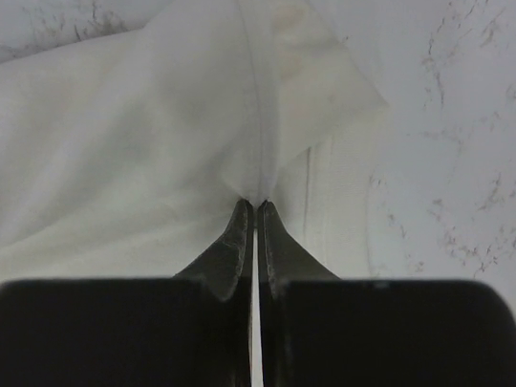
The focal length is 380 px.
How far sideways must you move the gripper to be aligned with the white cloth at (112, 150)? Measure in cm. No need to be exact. left 5 cm
